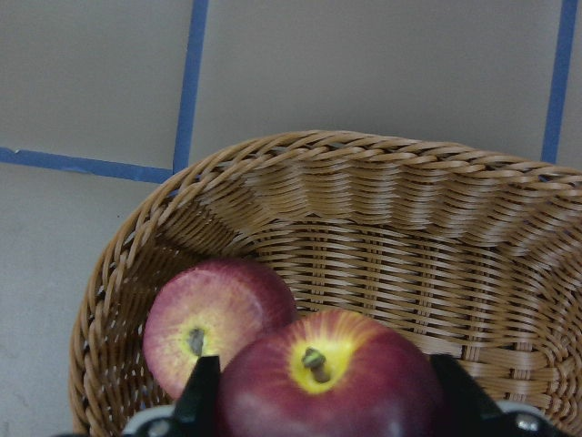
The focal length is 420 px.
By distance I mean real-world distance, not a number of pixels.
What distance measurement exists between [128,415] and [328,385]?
14.3 cm

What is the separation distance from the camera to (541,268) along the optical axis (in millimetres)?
246

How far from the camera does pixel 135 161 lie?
0.270m

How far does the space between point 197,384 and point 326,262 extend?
13.3 centimetres

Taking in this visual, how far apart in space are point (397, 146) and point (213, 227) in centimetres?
10.8

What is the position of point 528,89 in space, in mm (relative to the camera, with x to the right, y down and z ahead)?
(150, -82, 266)

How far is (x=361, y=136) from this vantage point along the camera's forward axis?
0.662ft

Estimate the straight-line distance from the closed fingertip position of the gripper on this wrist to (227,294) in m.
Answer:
0.059

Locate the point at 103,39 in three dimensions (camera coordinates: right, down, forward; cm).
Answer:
(-12.1, -11.5, 26.9)

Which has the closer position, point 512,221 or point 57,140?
point 512,221

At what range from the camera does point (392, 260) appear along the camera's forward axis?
0.251 metres

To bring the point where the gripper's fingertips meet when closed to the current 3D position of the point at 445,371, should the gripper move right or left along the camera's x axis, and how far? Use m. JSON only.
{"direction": "right", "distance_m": 0.037}

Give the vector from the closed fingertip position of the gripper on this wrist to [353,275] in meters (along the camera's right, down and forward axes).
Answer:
(0.024, -0.024, 0.093)

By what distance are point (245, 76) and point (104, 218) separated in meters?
0.128

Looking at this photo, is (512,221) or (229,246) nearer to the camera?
(512,221)

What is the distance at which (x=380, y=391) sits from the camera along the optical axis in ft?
0.423

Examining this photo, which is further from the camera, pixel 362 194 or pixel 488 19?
pixel 488 19

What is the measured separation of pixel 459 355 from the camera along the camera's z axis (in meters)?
0.250

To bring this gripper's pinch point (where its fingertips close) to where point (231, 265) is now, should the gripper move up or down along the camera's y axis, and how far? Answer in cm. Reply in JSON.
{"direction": "up", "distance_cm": 3.5}

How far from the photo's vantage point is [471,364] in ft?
0.811

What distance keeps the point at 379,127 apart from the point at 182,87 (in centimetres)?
12.8

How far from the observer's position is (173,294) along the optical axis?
197 mm

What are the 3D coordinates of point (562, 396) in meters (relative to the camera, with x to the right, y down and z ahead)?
(0.159, 0.104, 0.247)

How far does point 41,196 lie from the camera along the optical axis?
0.888 ft

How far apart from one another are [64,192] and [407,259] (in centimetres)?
22.0
